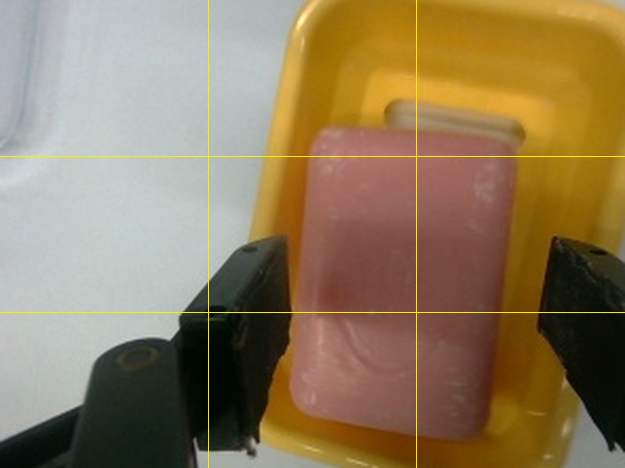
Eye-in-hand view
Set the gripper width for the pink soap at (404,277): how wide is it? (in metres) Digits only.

0.042

